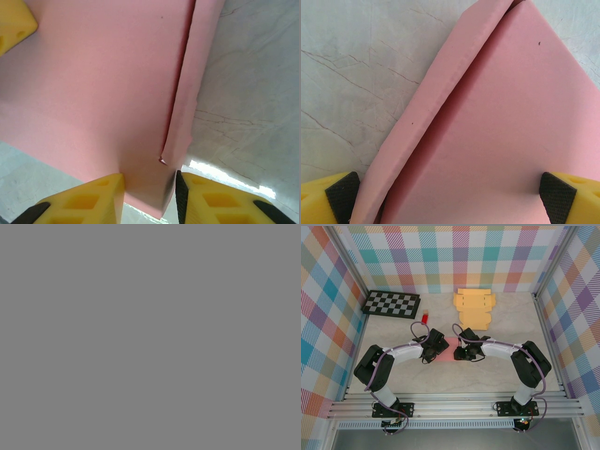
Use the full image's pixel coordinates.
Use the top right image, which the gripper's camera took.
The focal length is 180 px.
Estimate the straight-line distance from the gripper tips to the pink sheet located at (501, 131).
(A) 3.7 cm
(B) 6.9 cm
A
